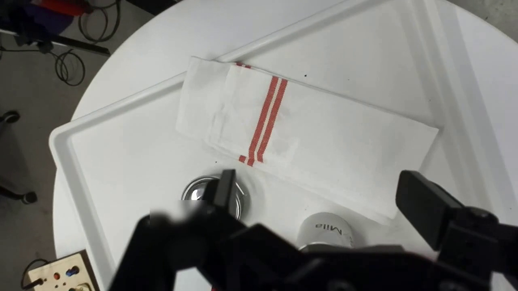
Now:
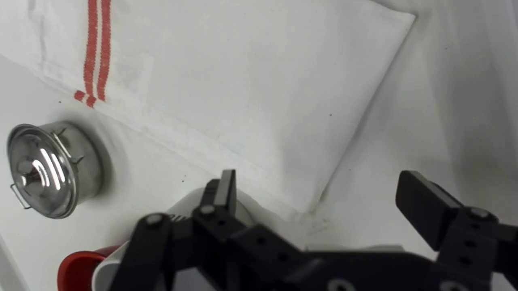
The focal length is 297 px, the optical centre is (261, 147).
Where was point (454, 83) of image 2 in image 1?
[459, 154]
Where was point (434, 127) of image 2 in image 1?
[452, 173]
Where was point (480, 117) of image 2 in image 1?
[471, 169]
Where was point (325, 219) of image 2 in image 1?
[399, 224]
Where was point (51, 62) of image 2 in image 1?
[225, 139]
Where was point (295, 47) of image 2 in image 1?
[384, 136]
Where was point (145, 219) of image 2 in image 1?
on the gripper
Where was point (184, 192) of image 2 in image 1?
[307, 216]
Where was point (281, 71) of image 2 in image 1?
[377, 147]
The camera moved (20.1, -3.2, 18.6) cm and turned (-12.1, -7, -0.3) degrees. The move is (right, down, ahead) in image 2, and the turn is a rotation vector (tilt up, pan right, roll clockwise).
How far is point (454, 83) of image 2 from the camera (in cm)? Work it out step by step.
Match in image 1: (459, 154)
Lens distortion: small
Corrected for the turn = (459, 154) rotated by (12.1, 7, 0.3) degrees = (521, 89)
Parallax in x = 521 - 454 = 67 px
Pixels from centre = 521 - 261 = 260 px
Depth = (focal length * move right - pixels from centre * move ahead) / parallax = (297 * 20.1 - 260 * 18.6) / 67 = (5969.7 - 4836) / 67 = 1133.7 / 67 = 16.9 cm
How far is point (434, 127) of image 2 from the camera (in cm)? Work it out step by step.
Match in image 1: (452, 173)
Lens distortion: small
Corrected for the turn = (452, 173) rotated by (12.1, 7, 0.3) degrees = (509, 111)
Parallax in x = 509 - 434 = 75 px
Pixels from centre = 509 - 261 = 248 px
Depth = (focal length * move right - pixels from centre * move ahead) / parallax = (297 * 20.1 - 248 * 18.6) / 75 = (5969.7 - 4612.8) / 75 = 1356.9 / 75 = 18.1 cm
